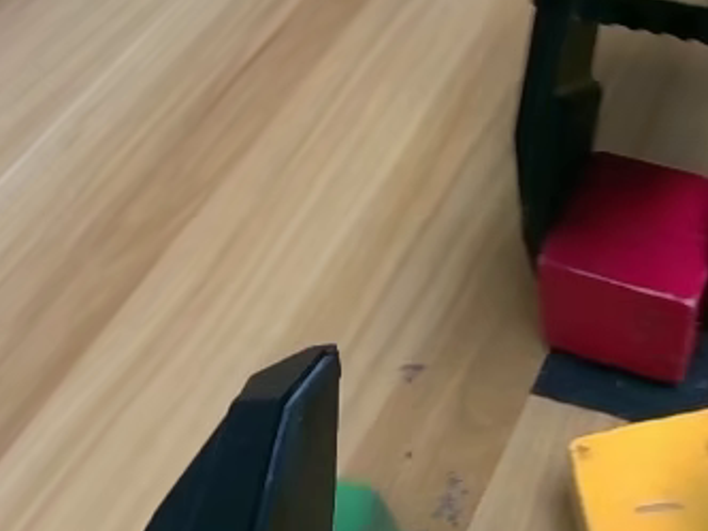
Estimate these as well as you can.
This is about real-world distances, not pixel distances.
<question>Length of the straight line joining point [376, 246] and point [94, 50]?</question>
<answer>17.7 cm.</answer>
<question>Checking: how far is point [163, 152] from my camera right now?</question>
<answer>32.5 cm.</answer>
<question>Point [256, 478] to point [512, 256], how far?</question>
<answer>18.2 cm.</answer>
